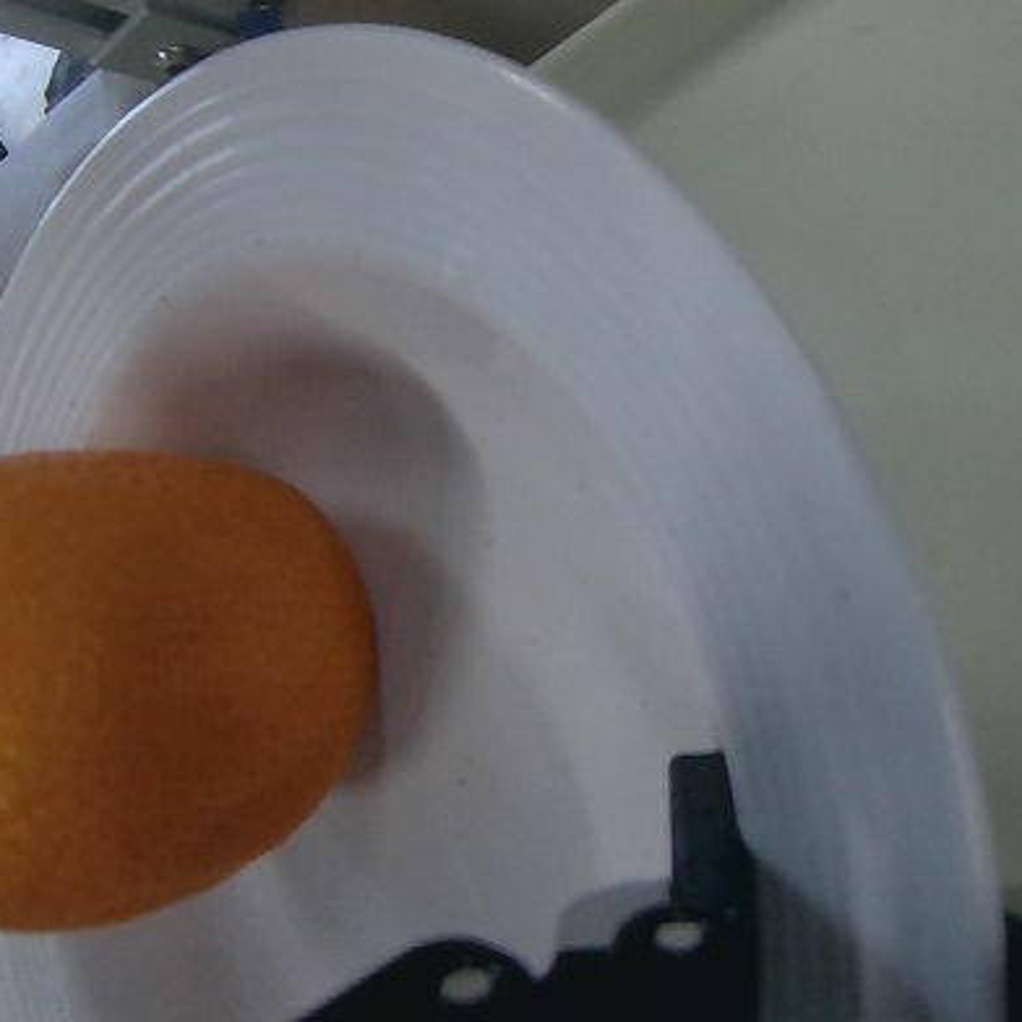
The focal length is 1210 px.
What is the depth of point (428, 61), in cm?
13.9
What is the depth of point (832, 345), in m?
0.197
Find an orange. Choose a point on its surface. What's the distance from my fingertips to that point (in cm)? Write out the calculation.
Where the fingertips would meet: pixel (751, 832), depth ≈ 16.0 cm
Orange: pixel (97, 686), depth ≈ 15.9 cm
Forward = object depth - fingertip depth = 15.9 - 16.0 = -0.1 cm
Right of the fingertips ≈ -8.6 cm
Down from the fingertips ≈ -1.9 cm
Total distance = √(forward² + right² + down²) = √((-0.1)² + (-8.6)² + (-1.9)²) = 8.8 cm
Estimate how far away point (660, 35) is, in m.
0.211
